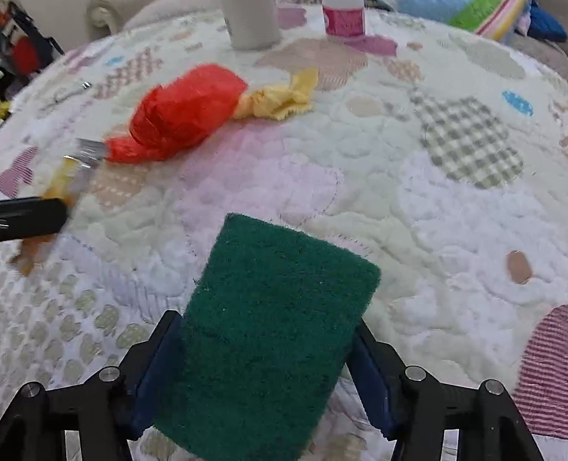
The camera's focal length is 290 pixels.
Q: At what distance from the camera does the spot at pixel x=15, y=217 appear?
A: Relative to the camera, the spot at pixel x=15, y=217 sits at a depth of 9.0 centimetres.
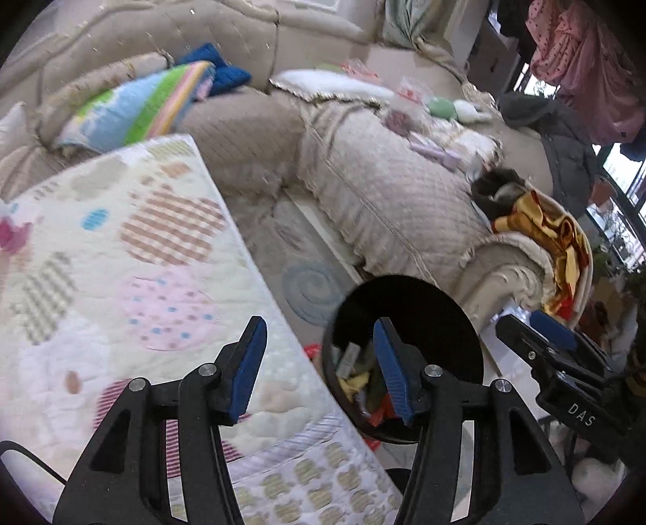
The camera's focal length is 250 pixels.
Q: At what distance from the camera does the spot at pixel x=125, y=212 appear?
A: Relative to the camera, the spot at pixel x=125, y=212 sits at a depth of 23.8 centimetres.
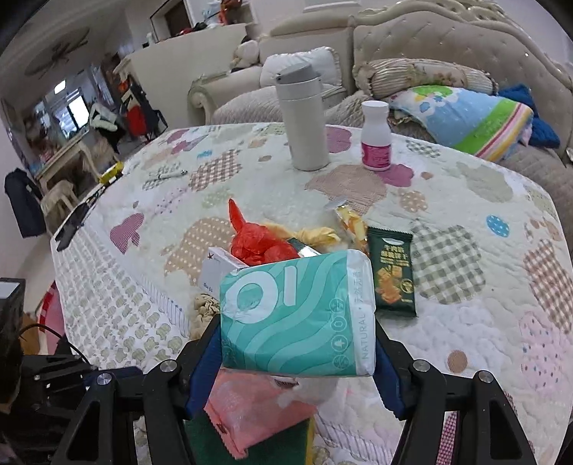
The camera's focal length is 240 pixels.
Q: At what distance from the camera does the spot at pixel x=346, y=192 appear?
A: Relative to the camera, the spot at pixel x=346, y=192 sits at a depth of 32.5 centimetres.
